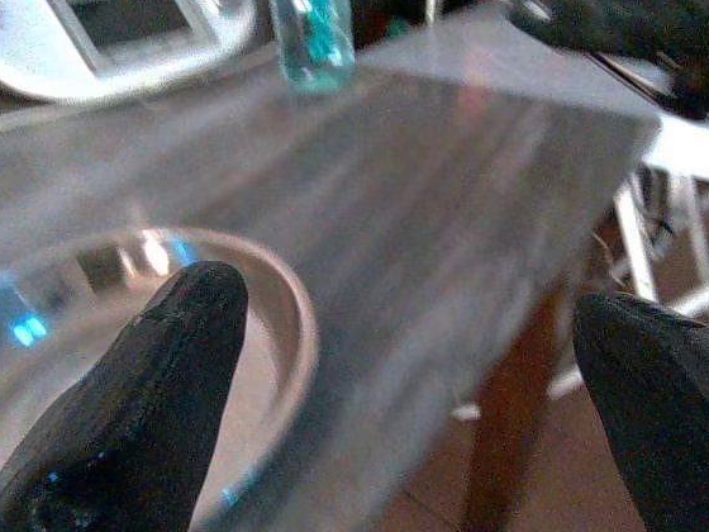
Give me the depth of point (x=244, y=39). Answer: Around 52.8 centimetres
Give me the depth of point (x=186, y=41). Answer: Around 48.9 centimetres
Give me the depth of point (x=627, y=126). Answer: Around 36.9 centimetres
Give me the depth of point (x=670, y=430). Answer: Around 7.0 centimetres
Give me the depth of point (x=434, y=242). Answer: Around 27.5 centimetres
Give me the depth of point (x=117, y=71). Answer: Around 45.2 centimetres
